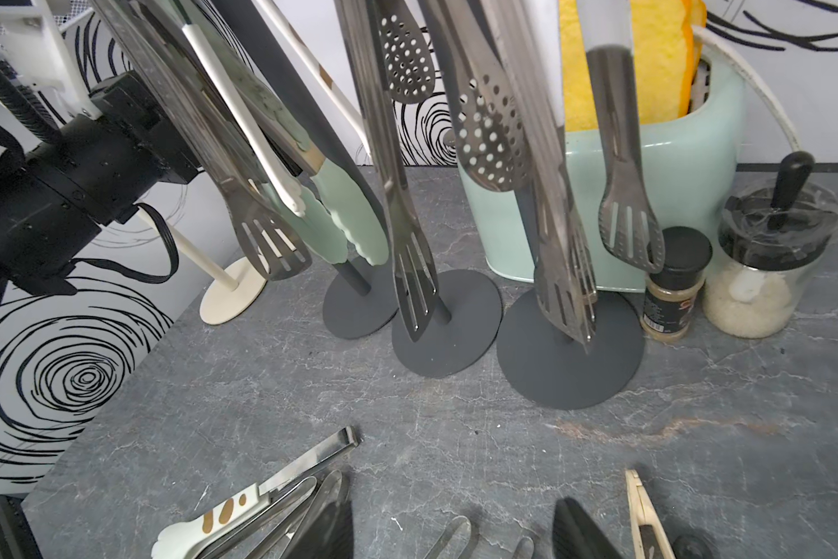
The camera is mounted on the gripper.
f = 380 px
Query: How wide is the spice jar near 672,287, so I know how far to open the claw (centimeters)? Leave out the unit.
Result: 3.9
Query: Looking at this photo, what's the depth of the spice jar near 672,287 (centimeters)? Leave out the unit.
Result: 28.2
